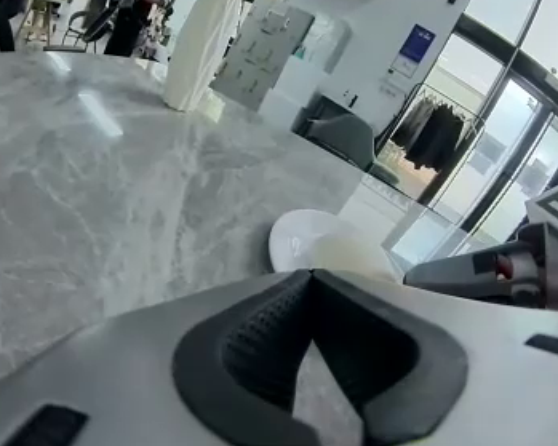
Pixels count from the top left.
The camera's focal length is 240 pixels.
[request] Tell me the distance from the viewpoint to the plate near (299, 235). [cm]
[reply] 24.1
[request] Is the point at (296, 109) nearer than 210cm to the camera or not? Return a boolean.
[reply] false
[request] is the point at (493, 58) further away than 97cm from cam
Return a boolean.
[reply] true
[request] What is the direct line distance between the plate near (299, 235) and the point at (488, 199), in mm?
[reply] 3854
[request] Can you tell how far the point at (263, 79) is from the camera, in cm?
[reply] 265.1
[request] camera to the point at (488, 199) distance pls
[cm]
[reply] 273.8
